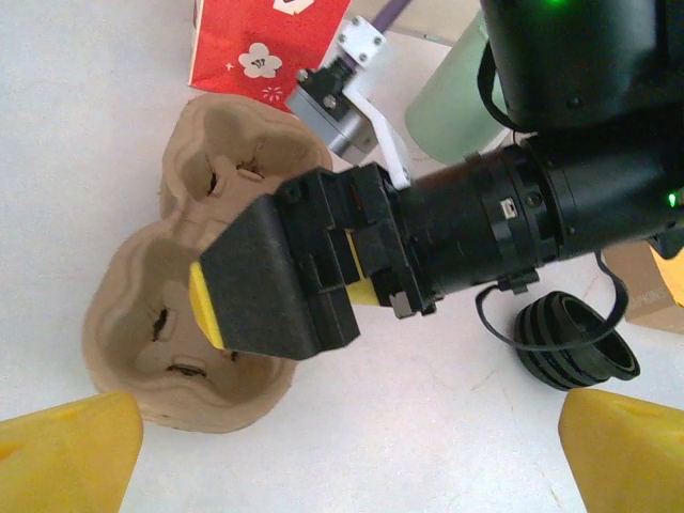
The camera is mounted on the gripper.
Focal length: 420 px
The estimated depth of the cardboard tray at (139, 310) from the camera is 219 mm.
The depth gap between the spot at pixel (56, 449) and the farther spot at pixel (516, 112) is 82 mm.
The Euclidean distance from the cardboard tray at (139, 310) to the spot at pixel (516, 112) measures 200 mm.
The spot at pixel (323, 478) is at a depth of 287 mm.
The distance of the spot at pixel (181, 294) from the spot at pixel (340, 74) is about 154 mm.
